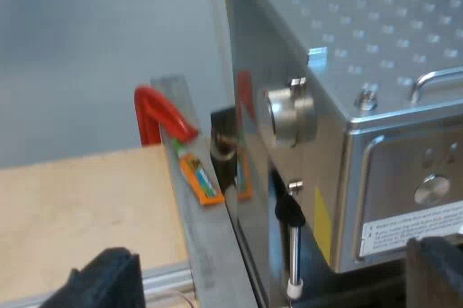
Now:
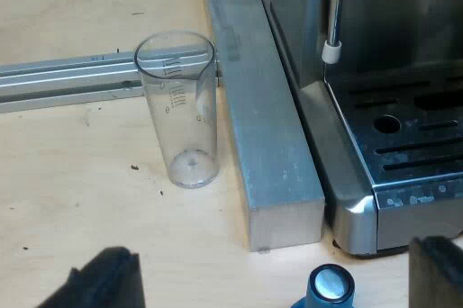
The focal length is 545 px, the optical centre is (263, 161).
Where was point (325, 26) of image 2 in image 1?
[288, 267]
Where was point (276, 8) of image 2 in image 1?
[243, 225]
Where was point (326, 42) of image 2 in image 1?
[289, 281]
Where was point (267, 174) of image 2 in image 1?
out of view
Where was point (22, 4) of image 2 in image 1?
[8, 220]
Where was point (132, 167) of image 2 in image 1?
out of view
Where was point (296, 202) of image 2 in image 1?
out of view
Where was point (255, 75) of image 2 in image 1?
[229, 303]
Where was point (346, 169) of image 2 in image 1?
out of view
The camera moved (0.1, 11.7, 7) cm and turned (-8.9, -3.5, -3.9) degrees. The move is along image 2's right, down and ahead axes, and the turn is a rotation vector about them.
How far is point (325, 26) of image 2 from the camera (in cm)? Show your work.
In image 1: (288, 267)
Lens distortion: small
With the camera's turn undone = (288, 267) rotated by (8.9, 3.5, 3.9) degrees = (316, 184)
Parallax in y = 184 - 26 = 158 px
Pixels from centre = 184 - 161 = 23 px
Depth = (focal length * move down - pixels from centre * move ahead) / parallax = (545 * 11.7 - 23 * 7) / 158 = (6376.5 - 161) / 158 = 6215.5 / 158 = 39.3 cm
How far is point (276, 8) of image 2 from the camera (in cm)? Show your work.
In image 1: (243, 225)
Lens distortion: small
With the camera's turn undone = (243, 225) rotated by (8.9, 3.5, 3.9) degrees = (275, 140)
Parallax in y = 140 - 8 = 132 px
Pixels from centre = 140 - 161 = -21 px
Depth = (focal length * move down - pixels from centre * move ahead) / parallax = (545 * 11.7 - (-21) * 7) / 132 = (6376.5 - (-147)) / 132 = 6523.5 / 132 = 49.4 cm
